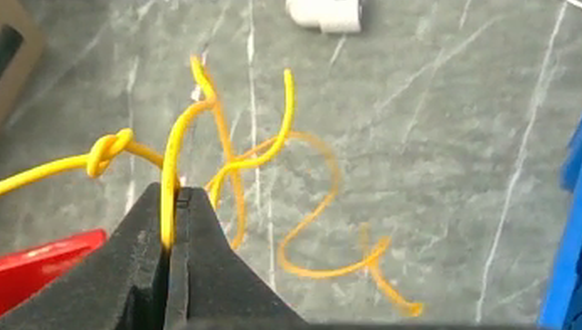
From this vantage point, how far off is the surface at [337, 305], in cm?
50.3
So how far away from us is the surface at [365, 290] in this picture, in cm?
50.4
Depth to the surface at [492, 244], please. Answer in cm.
50.3
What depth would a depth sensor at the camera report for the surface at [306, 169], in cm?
53.9
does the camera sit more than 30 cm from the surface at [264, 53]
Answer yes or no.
Yes.
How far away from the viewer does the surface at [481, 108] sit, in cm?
53.7
